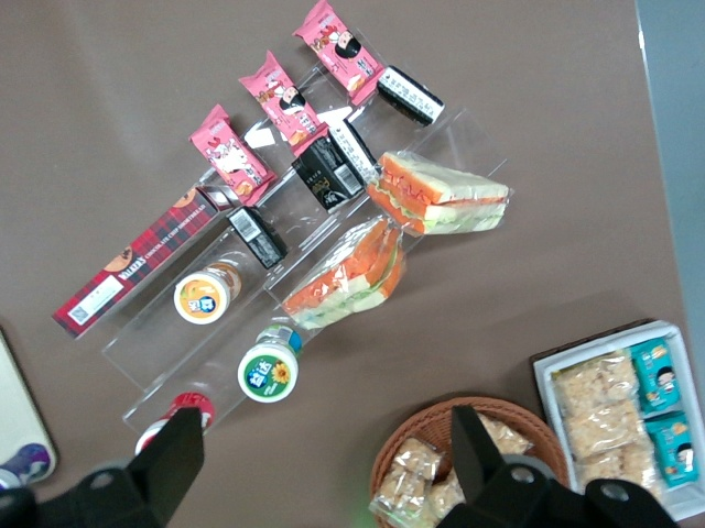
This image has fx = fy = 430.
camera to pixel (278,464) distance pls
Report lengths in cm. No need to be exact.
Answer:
About 66 cm.
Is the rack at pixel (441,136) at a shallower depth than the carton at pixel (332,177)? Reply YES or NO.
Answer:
NO.
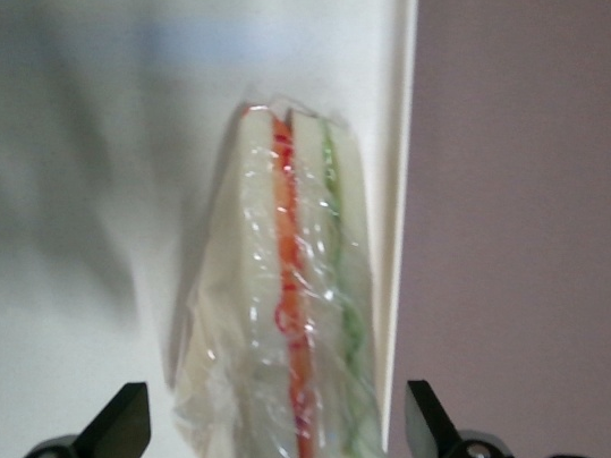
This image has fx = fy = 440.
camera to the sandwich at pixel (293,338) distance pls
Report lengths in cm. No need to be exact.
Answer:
About 14 cm.
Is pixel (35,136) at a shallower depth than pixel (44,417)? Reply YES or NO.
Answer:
YES.
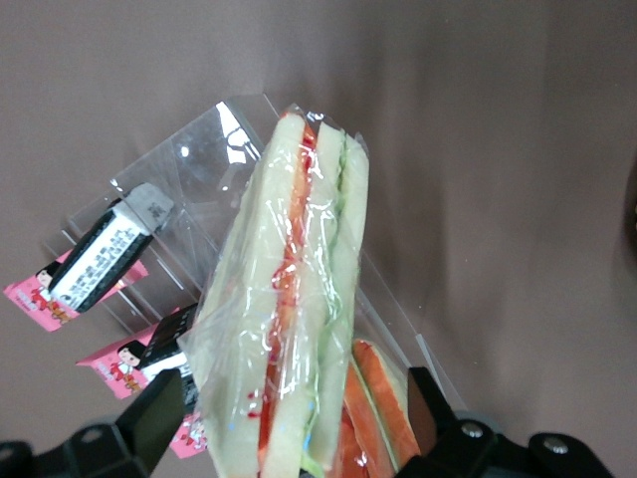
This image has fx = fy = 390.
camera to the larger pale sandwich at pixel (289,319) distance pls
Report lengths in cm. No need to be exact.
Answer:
About 14 cm.
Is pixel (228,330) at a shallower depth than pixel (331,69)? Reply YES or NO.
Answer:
YES.
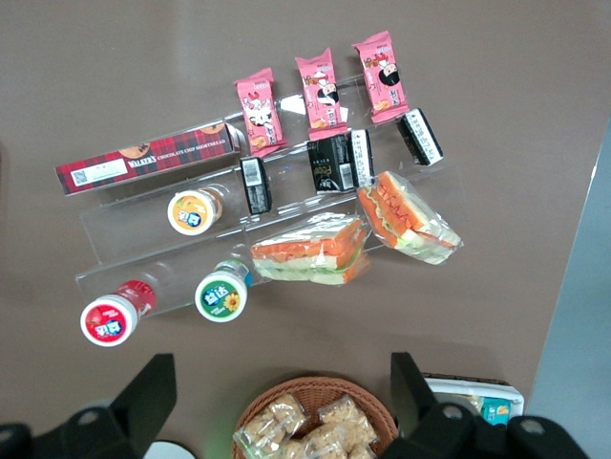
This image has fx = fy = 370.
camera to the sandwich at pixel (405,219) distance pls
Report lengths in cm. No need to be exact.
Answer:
About 39 cm.
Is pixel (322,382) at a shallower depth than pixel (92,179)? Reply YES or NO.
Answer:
NO.
